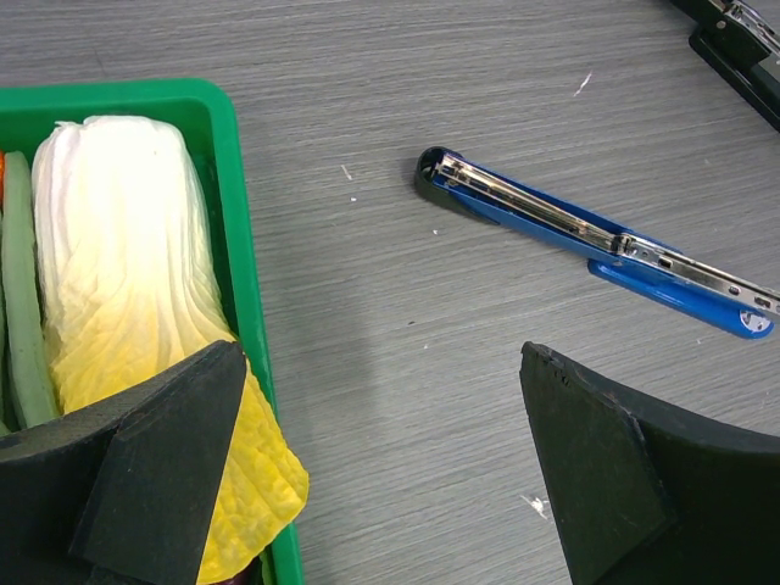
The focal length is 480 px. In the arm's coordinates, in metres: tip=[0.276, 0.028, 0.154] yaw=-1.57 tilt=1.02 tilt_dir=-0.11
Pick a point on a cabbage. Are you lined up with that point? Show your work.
Cabbage: at (128, 283)
Where the gripper would land if lowered straight down: (339, 355)
Gap right in the picture ≈ -0.093 m
Gap up in the picture ≈ 0.028 m
Picture right, in the arm's axes = (cos(yaw), sin(yaw)) = (cos(-1.57), sin(-1.57)) = (0.001, -1.000)
Picture up, in the arm's axes = (-sin(yaw), cos(yaw)) = (1.000, 0.001)
Move = gap right · picture right + gap up · picture up = -0.093 · (0.001, -1.000) + 0.028 · (1.000, 0.001) = (0.028, 0.093) m
Target = tip + move = (0.276, 0.028) + (0.028, 0.093) = (0.304, 0.121) m
Distance to move = √(0.028² + 0.093²) = 0.097 m
Lined up (within 0.02 m)? 0.097 ≥ 0.02, so no
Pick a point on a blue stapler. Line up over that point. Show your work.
Blue stapler: at (624, 256)
Where the gripper would land if lowered straight down: (339, 355)
Gap right in the picture ≈ 0.179 m
Gap up in the picture ≈ 0.064 m
Picture right, in the arm's axes = (cos(yaw), sin(yaw)) = (cos(-1.57), sin(-1.57)) = (0.001, -1.000)
Picture up, in the arm's axes = (-sin(yaw), cos(yaw)) = (1.000, 0.001)
Move = gap right · picture right + gap up · picture up = 0.179 · (0.001, -1.000) + 0.064 · (1.000, 0.001) = (0.064, -0.179) m
Target = tip + move = (0.276, 0.028) + (0.064, -0.179) = (0.340, -0.151) m
Distance to move = √(0.064² + (-0.179)²) = 0.190 m
Lined up before the move (within 0.02 m)? 0.190 ≥ 0.02, so no
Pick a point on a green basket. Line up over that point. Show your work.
Green basket: at (190, 104)
Where the gripper would land if lowered straight down: (339, 355)
Gap right in the picture ≈ -0.078 m
Gap up in the picture ≈ 0.117 m
Picture right, in the arm's axes = (cos(yaw), sin(yaw)) = (cos(-1.57), sin(-1.57)) = (0.001, -1.000)
Picture up, in the arm's axes = (-sin(yaw), cos(yaw)) = (1.000, 0.001)
Move = gap right · picture right + gap up · picture up = -0.078 · (0.001, -1.000) + 0.117 · (1.000, 0.001) = (0.117, 0.078) m
Target = tip + move = (0.276, 0.028) + (0.117, 0.078) = (0.393, 0.106) m
Distance to move = √(0.117² + 0.078²) = 0.141 m
Lined up before the move (within 0.02 m)? 0.141 ≥ 0.02, so no
